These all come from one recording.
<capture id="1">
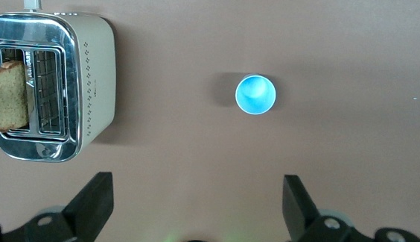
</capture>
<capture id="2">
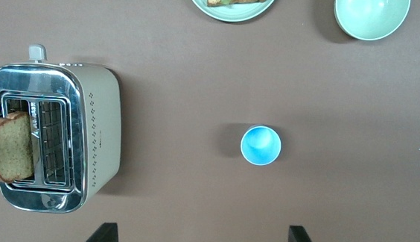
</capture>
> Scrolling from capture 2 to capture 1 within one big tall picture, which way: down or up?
Down
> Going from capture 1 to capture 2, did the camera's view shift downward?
No
